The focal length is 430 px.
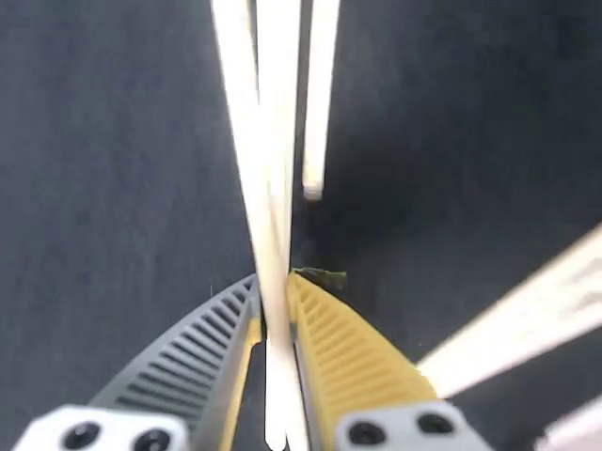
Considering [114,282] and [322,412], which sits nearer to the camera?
[322,412]

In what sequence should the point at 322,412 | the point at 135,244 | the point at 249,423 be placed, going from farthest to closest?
the point at 249,423, the point at 135,244, the point at 322,412

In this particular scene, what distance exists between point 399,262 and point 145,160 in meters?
0.09

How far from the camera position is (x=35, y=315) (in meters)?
0.16

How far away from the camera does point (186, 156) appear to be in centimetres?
12.4

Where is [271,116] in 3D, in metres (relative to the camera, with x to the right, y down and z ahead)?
(-0.005, -0.027, 0.110)

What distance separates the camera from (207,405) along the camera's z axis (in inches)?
3.24

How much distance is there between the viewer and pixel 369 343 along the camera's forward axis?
9.8 cm

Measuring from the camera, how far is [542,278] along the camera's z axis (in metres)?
0.15

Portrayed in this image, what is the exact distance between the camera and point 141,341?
170 mm

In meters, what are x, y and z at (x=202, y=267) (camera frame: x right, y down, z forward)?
(-0.030, 0.016, 0.148)

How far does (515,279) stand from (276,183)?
97 millimetres

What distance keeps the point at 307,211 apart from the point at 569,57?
8.1cm

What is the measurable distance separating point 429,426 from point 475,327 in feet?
0.33

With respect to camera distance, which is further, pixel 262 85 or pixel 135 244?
pixel 135 244

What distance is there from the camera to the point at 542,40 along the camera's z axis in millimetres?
107

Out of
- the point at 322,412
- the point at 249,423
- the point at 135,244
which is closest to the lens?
the point at 322,412

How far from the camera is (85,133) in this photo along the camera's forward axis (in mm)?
120

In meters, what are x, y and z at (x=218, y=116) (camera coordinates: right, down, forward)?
(-0.020, -0.028, 0.117)

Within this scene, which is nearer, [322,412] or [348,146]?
[322,412]

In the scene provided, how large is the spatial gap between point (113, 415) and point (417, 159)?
9.9 cm

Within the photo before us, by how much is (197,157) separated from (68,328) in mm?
93

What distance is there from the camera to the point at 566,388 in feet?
0.63
